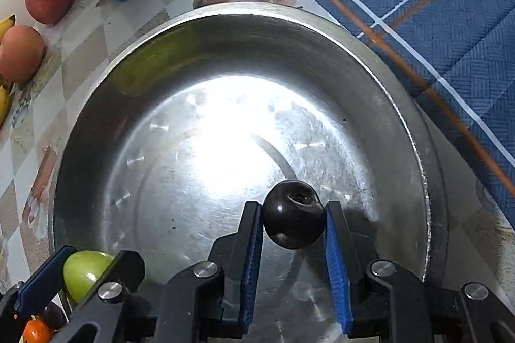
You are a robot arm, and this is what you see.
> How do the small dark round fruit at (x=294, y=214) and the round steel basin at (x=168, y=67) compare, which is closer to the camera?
The small dark round fruit is closer.
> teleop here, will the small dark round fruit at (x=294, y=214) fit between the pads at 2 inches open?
yes
